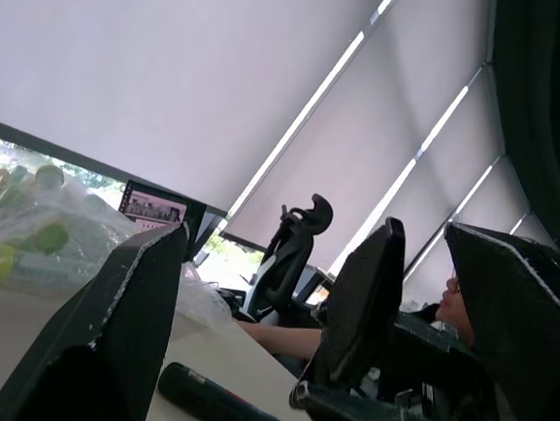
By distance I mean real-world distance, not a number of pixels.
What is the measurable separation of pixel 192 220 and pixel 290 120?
21.62 inches

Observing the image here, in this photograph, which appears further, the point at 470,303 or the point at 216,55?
the point at 216,55

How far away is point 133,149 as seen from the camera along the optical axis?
1029 millimetres

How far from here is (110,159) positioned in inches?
38.70

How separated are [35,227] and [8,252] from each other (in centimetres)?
4.1

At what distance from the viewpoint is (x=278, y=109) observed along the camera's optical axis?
1.352m

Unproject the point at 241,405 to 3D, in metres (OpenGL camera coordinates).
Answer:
(-0.044, -0.218, -0.427)

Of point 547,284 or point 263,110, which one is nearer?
point 547,284

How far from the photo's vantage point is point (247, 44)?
112.1cm

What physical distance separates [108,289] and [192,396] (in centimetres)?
39.6

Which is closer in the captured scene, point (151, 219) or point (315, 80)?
point (151, 219)

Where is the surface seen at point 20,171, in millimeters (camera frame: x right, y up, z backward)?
(-332, 50, -491)

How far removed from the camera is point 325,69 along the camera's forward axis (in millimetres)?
1398

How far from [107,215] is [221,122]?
2.518 ft

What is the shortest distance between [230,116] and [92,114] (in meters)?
0.443

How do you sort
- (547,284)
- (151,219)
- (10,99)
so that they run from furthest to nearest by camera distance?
(151,219), (10,99), (547,284)

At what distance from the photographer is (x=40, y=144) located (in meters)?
0.809

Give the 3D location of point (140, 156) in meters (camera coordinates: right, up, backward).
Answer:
(-0.385, 0.149, -1.057)

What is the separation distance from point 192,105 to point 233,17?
26.4 cm

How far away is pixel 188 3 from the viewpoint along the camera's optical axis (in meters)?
0.934

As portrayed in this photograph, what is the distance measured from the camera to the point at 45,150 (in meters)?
0.820

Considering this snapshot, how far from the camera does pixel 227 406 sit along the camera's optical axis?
419mm

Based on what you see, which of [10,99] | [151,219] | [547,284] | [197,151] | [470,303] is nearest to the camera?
[547,284]
